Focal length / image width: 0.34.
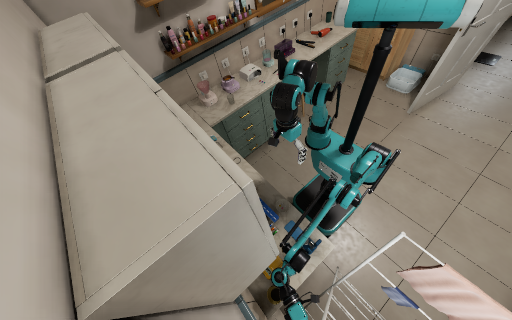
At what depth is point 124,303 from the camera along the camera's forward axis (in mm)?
209

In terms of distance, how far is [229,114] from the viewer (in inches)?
71.82

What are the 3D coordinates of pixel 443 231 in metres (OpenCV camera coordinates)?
(1.695, 0.646, 1.724)

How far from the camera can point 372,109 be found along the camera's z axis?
105.43 inches

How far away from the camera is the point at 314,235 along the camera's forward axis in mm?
1085

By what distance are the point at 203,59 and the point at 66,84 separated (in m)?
1.603

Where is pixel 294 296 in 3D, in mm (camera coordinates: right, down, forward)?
(136, 482, 673)

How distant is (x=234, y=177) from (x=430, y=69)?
382.8cm

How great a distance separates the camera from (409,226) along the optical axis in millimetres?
1790

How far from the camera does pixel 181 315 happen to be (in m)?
0.342

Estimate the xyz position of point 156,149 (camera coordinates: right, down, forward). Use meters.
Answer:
(-0.154, -0.016, 0.295)

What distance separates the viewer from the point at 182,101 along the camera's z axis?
78.10 inches

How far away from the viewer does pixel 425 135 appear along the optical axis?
2.308 meters

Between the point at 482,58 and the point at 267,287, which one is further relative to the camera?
the point at 482,58

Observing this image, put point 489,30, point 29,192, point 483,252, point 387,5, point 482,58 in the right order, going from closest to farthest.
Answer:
point 29,192 → point 387,5 → point 483,252 → point 489,30 → point 482,58

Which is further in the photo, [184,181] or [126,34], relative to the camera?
[126,34]

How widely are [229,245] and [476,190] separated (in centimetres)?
270.8

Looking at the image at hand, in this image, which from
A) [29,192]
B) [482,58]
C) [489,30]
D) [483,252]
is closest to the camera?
[29,192]

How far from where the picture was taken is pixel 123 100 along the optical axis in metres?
0.393

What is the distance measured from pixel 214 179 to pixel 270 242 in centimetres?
32.7

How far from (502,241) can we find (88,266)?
107.58 inches

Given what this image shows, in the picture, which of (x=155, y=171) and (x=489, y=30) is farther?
(x=489, y=30)

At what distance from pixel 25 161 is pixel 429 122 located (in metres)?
3.331
